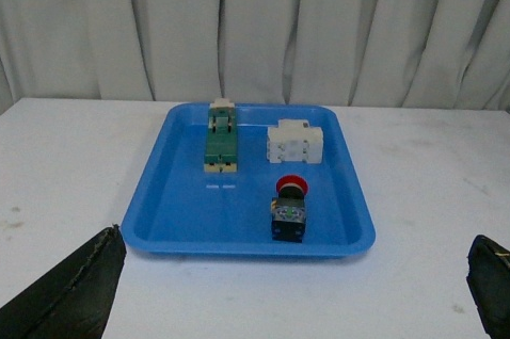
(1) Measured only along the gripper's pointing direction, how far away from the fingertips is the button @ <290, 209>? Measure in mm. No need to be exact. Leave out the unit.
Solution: 282
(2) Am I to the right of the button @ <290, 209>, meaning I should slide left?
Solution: no
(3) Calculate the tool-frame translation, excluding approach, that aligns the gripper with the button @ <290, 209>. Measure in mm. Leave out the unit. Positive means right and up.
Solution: (35, -222)
